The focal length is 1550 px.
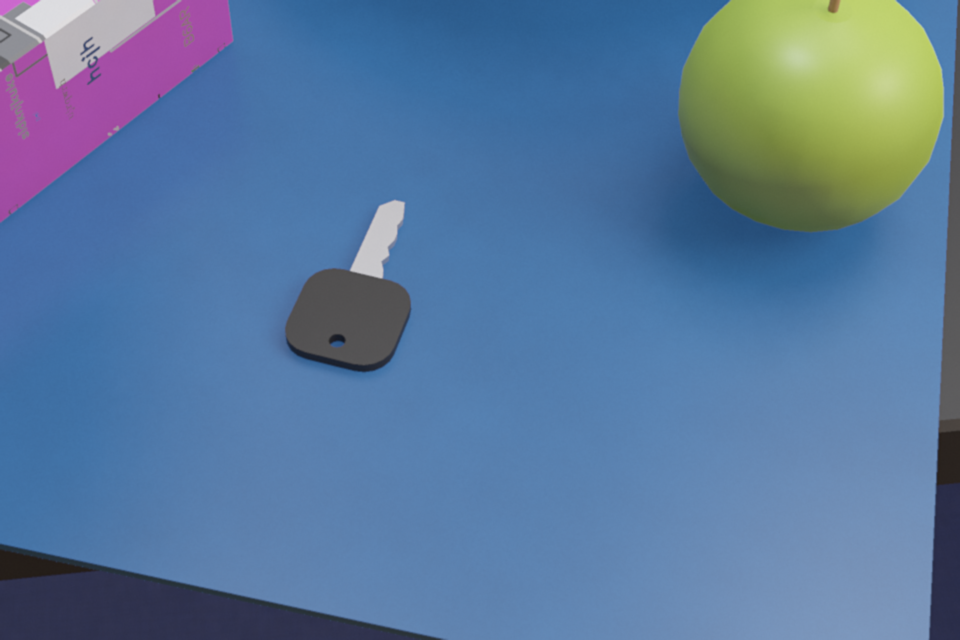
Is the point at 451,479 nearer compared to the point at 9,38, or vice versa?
the point at 451,479

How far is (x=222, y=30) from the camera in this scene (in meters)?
0.423

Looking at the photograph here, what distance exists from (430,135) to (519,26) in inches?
1.99

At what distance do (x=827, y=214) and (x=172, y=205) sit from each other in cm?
16.2

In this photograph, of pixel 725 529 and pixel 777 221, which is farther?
pixel 777 221

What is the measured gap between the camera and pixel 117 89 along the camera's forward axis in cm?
39.8

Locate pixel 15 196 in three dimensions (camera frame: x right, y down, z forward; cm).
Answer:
(-11.5, -3.1, 38.5)

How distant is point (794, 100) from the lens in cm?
34.8

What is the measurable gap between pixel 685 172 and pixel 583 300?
0.171 feet

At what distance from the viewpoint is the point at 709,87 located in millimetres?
361

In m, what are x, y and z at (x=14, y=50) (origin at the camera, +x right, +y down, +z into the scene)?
(-0.109, -0.063, 0.362)

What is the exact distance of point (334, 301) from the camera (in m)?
0.368

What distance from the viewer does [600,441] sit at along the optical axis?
0.348 meters

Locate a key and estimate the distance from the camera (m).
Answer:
[354,305], 0.368 m

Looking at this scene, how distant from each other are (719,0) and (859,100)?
0.110 metres

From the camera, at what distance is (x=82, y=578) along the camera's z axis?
1.381 meters

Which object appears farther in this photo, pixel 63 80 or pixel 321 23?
pixel 321 23

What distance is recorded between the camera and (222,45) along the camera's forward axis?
0.426 metres
